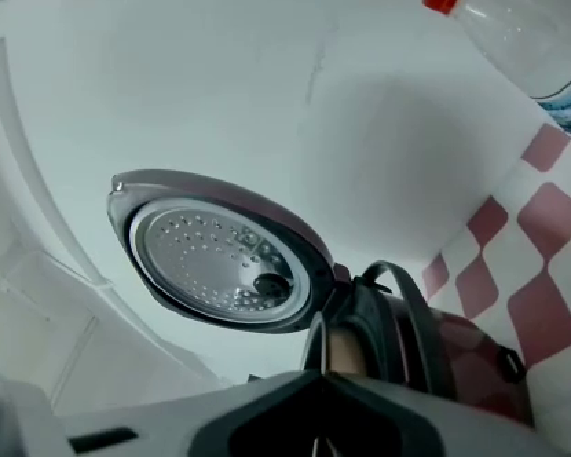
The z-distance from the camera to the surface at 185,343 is 1.520 meters.
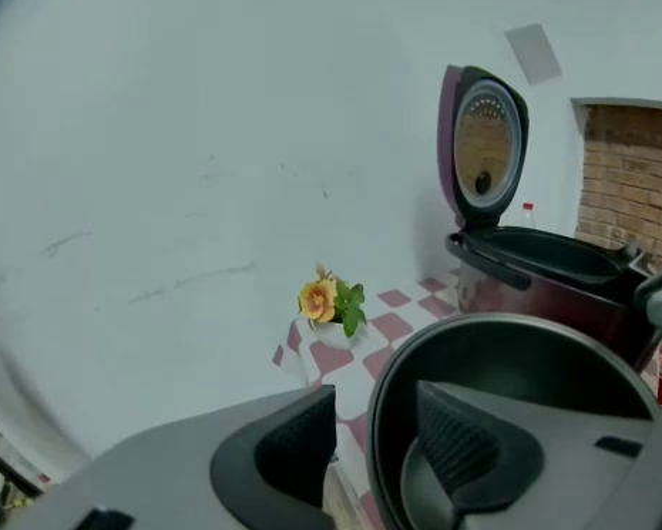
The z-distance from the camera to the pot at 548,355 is 0.111 meters.
